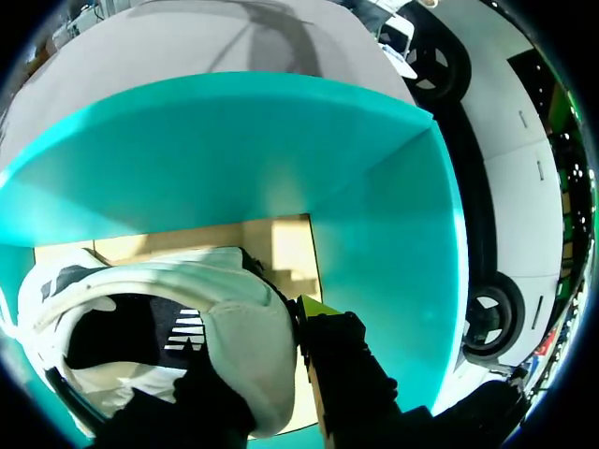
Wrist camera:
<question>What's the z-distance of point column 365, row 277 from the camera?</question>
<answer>0.115 m</answer>
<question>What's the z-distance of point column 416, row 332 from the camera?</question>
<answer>0.075 m</answer>
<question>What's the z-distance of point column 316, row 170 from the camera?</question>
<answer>0.087 m</answer>
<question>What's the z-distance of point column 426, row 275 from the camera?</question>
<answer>0.071 m</answer>
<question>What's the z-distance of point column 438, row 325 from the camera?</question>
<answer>0.062 m</answer>
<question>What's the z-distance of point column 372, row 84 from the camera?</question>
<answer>0.248 m</answer>
